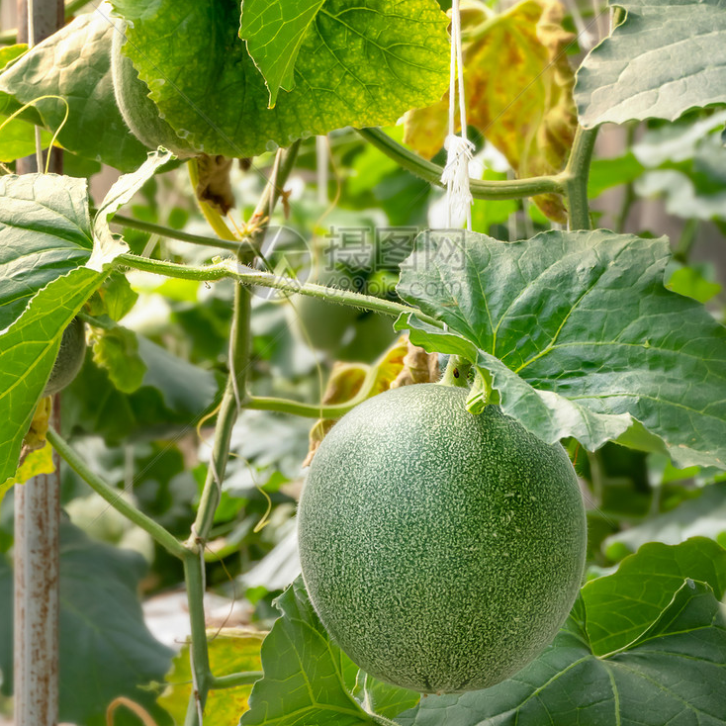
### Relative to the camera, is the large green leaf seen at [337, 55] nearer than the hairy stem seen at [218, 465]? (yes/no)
yes

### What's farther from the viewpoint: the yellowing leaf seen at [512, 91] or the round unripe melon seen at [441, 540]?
the yellowing leaf

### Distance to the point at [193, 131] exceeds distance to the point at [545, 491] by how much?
15.3 cm

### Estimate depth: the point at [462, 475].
61.2 cm

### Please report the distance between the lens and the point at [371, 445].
62.4 cm

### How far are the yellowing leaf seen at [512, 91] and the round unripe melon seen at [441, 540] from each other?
56.6 cm

